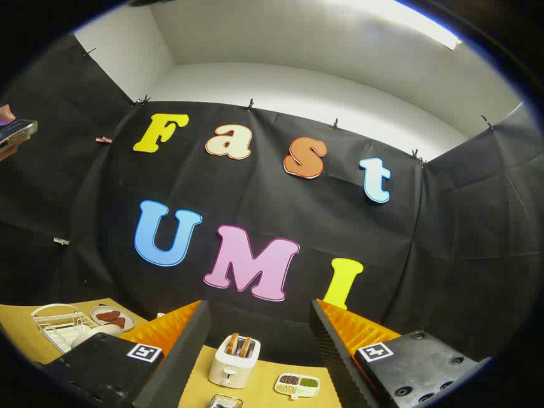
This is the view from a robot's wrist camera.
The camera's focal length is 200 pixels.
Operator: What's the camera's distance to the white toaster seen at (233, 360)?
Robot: 38.3 centimetres
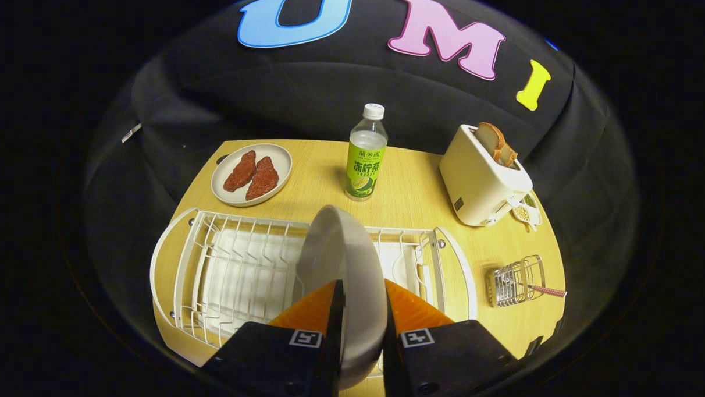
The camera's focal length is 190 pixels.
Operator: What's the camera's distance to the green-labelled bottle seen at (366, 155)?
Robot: 28.6 centimetres
